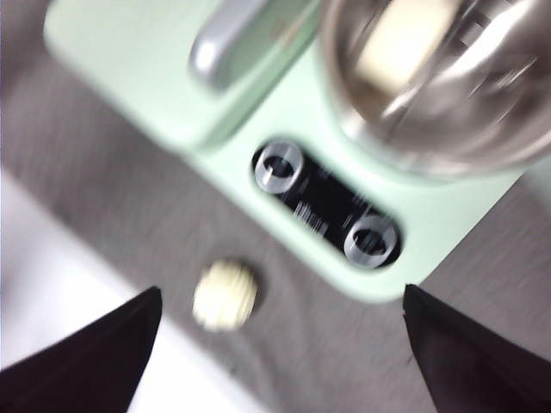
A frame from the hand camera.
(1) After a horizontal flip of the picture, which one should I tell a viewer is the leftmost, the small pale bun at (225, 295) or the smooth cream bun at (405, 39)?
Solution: The smooth cream bun
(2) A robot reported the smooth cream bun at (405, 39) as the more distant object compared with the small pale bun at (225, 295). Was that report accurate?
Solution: No
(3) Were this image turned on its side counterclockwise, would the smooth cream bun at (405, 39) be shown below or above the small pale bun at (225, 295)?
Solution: Above
